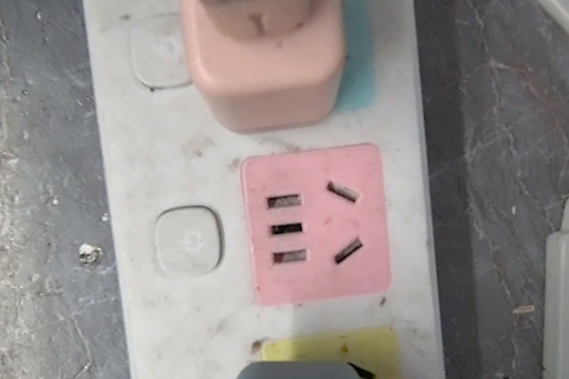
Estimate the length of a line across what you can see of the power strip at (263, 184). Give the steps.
Real size ~ 7.7 cm
Opposite edges: (109, 200), (425, 168)
Size in pixels = sqrt((425 - 109)**2 + (200 - 168)**2) = 318 px
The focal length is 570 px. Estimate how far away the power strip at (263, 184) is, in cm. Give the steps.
Distance = focal length * real size / size in pixels = 570 * 7.7 / 318 = 13.8 cm
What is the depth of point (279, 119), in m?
0.119
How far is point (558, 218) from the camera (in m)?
0.173
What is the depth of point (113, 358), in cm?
17.1
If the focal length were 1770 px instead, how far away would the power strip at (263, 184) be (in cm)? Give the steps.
Distance = focal length * real size / size in pixels = 1770 * 7.7 / 318 = 42.9 cm
